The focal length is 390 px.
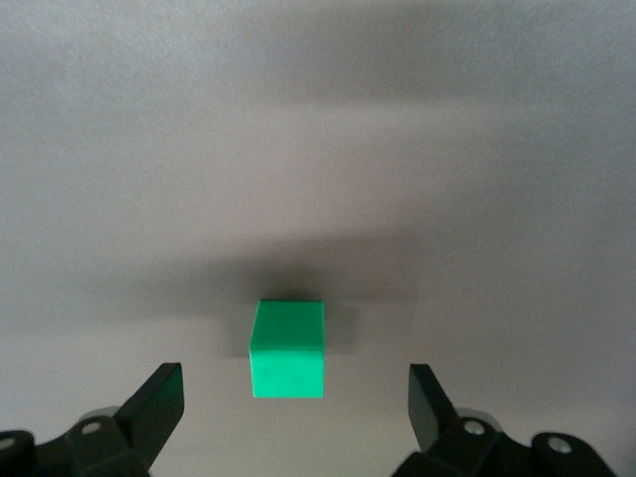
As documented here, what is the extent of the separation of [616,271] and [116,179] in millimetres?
245

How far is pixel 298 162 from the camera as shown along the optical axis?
0.551 ft

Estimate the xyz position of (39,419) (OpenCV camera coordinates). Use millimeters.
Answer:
(-185, 117, 251)

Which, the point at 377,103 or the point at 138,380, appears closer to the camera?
the point at 377,103

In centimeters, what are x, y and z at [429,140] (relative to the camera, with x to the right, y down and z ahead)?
(4.6, -4.3, 16.3)

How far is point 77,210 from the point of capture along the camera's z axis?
0.591 feet

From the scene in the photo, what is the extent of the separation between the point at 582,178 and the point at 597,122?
0.079ft

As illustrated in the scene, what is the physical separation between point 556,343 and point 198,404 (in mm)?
217

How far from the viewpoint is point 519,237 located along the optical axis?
18.3 cm

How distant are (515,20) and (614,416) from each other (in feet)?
0.805

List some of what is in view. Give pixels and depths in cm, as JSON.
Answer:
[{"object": "green cube", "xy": [287, 349], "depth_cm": 17.2}]

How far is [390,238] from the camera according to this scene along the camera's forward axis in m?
0.185

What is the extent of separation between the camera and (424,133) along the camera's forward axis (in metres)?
0.161

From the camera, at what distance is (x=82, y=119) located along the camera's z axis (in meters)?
0.161

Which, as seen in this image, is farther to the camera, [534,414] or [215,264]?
[534,414]

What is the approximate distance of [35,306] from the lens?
0.680 feet

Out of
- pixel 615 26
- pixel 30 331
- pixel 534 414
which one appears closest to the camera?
pixel 615 26

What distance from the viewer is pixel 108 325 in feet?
0.699
